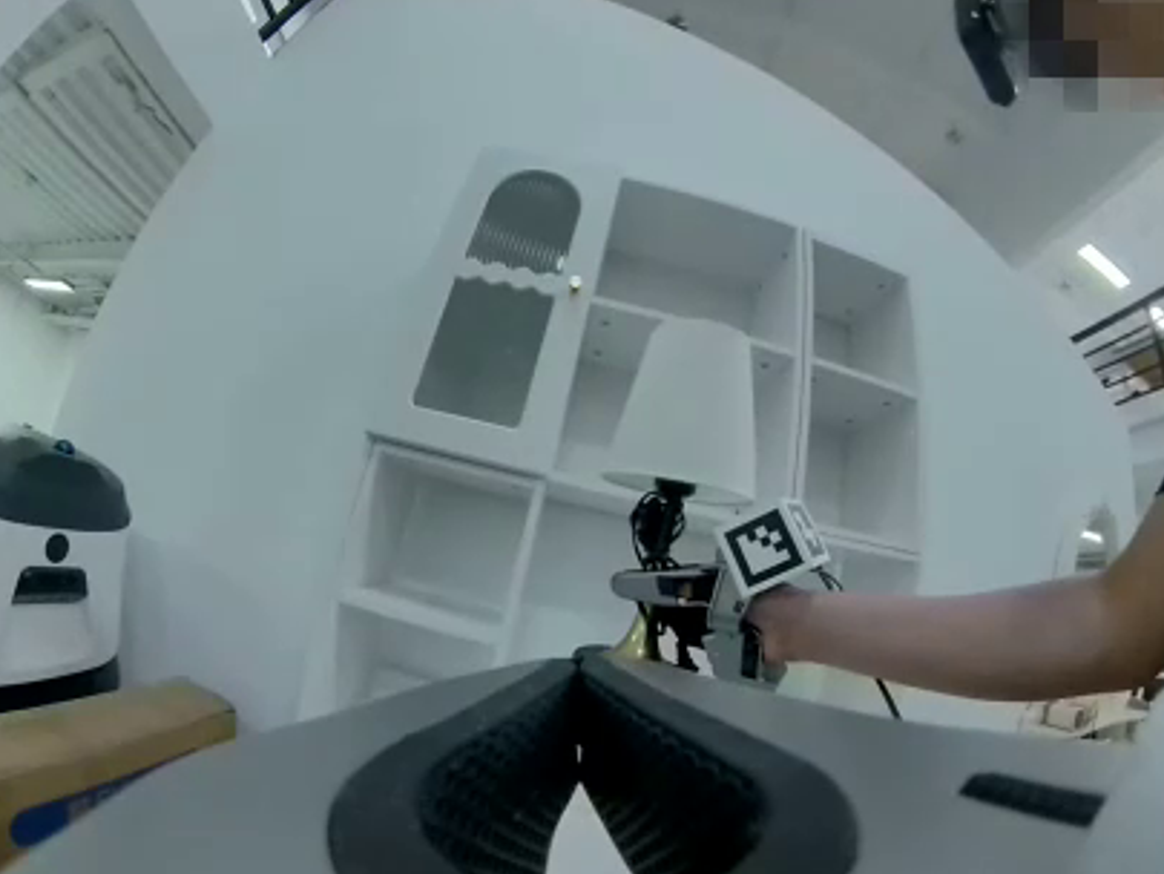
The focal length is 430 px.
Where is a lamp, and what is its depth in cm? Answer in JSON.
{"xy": [694, 409], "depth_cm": 38.0}
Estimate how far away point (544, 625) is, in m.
0.850
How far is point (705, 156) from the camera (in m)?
1.233
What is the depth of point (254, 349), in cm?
94.7
